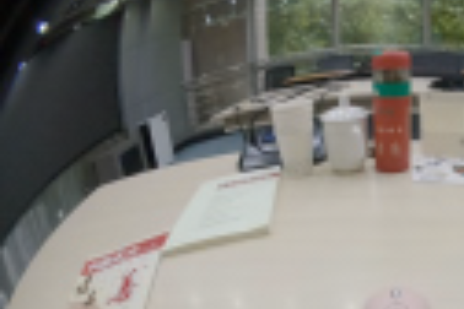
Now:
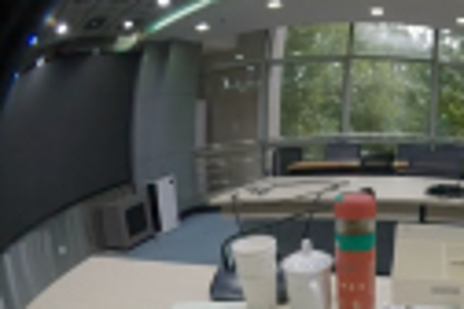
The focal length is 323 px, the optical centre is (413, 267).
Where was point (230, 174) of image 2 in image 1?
[220, 101]
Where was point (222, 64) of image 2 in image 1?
[204, 2]
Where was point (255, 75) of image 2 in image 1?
[239, 7]
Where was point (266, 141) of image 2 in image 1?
[256, 64]
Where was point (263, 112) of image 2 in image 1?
[250, 38]
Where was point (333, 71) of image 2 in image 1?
out of view
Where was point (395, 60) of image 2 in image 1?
out of view
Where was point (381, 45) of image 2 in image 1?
out of view
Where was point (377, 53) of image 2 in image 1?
out of view
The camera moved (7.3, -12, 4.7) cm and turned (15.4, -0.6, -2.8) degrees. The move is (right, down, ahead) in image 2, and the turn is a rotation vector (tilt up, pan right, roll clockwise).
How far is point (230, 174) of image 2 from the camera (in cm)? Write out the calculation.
In image 1: (220, 101)
Lens distortion: too large to triangulate
Depth ~ 470.4 cm
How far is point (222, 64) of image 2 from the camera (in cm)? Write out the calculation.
In image 1: (204, 2)
Lens distortion: too large to triangulate
Depth ~ 386.2 cm
